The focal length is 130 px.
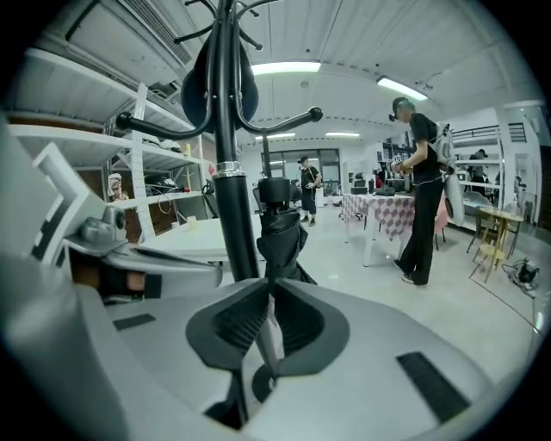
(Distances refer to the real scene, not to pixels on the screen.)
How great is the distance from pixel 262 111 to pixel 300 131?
180.7 cm

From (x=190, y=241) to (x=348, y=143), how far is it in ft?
20.415

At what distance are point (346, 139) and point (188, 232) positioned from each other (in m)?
6.209

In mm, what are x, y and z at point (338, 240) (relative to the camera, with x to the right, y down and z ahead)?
(1105, 405, 2087)

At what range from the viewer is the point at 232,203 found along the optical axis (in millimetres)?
173

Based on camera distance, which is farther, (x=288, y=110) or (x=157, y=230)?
(x=288, y=110)

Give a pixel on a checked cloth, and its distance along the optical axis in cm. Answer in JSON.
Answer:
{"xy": [382, 207], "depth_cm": 108.9}

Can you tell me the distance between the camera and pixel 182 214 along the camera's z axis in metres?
1.822

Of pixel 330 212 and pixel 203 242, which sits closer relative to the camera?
pixel 203 242

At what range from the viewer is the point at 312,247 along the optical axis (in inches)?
78.10

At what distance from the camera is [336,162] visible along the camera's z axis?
4921 millimetres

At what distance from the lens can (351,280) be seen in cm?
114.9

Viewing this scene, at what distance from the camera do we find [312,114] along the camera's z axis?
0.147 m

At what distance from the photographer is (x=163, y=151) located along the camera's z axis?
90.6 centimetres

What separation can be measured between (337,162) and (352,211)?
4350mm

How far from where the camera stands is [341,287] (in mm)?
1094

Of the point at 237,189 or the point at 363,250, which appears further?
the point at 363,250

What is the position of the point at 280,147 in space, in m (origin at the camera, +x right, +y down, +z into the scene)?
(0.235, -2.883, 5.013)
